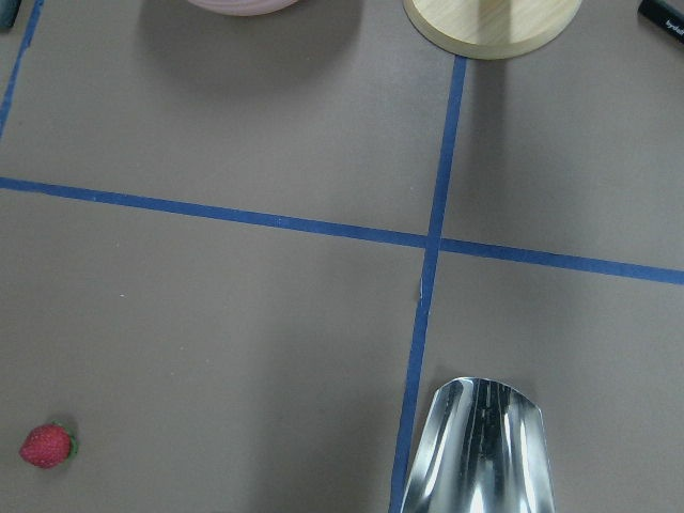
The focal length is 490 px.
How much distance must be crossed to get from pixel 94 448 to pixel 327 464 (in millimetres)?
184

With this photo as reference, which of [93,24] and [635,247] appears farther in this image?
[93,24]

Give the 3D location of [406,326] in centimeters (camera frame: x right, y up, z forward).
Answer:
(4.8, -5.4, 37.3)

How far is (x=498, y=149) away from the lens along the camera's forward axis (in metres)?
0.390

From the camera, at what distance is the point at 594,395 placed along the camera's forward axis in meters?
0.348

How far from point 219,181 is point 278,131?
6.4cm

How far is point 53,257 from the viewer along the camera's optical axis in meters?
0.419

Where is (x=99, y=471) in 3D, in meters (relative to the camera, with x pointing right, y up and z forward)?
(-0.188, -0.167, 0.380)

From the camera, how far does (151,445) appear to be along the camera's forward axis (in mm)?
379

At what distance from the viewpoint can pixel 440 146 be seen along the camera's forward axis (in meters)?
0.395

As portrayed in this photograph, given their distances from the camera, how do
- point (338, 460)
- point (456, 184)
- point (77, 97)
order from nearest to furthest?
point (338, 460) → point (456, 184) → point (77, 97)

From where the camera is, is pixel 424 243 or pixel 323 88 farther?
pixel 323 88

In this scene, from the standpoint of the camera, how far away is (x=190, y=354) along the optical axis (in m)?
0.389

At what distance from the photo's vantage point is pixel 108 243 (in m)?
0.415

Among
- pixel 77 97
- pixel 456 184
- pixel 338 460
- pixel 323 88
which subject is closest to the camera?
pixel 338 460

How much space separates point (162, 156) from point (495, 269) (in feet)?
0.952

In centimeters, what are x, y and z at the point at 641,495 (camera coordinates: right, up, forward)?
(20.2, -16.3, 33.3)

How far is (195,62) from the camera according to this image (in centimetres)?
43.7

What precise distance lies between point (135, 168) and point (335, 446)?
283mm

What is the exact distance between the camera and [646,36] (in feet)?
1.287

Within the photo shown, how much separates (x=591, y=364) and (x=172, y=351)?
1.031 ft

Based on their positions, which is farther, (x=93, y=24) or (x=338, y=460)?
(x=93, y=24)

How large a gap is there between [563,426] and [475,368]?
7.1 centimetres
